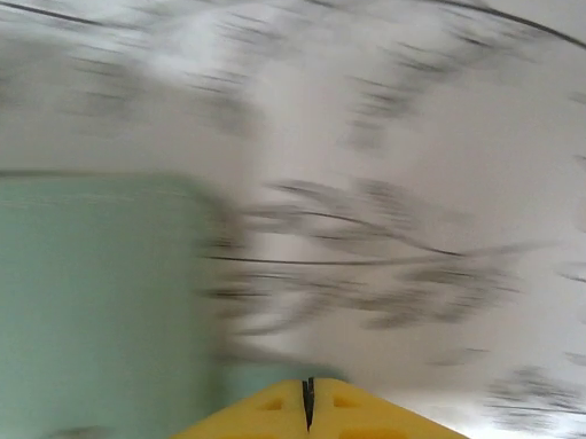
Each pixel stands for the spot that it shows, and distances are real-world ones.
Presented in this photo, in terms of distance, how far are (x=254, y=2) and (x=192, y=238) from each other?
5.0cm

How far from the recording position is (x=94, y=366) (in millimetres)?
103

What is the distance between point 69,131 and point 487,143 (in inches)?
3.45

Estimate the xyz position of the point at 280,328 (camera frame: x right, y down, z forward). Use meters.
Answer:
(-0.003, 0.025, 0.102)

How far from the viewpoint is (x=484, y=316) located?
10.0cm

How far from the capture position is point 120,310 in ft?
0.331

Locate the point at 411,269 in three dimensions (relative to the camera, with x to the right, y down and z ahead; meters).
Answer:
(0.026, 0.011, 0.098)

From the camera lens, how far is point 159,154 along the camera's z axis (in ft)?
0.314

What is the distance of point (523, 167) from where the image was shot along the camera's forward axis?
92 millimetres

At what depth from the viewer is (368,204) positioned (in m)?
0.096

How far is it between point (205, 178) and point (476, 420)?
0.280 feet

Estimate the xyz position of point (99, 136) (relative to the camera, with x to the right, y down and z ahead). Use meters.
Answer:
(-0.041, -0.017, 0.096)

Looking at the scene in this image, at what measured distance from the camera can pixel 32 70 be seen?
0.093 m

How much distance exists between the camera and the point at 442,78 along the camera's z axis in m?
0.090

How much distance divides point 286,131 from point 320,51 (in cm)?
1.7

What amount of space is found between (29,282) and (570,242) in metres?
0.119

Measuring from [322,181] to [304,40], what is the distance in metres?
0.028

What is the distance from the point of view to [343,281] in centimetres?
9.9
